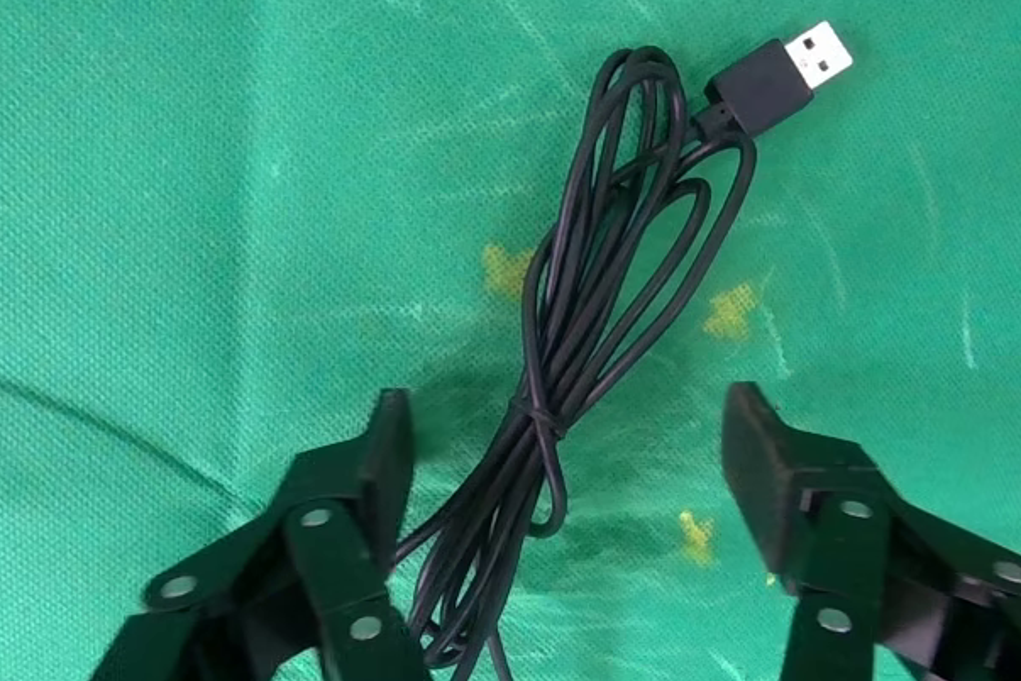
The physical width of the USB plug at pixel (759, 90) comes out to 0.016m.
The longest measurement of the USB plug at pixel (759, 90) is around 0.037m.
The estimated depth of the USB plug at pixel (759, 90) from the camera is 0.163m.
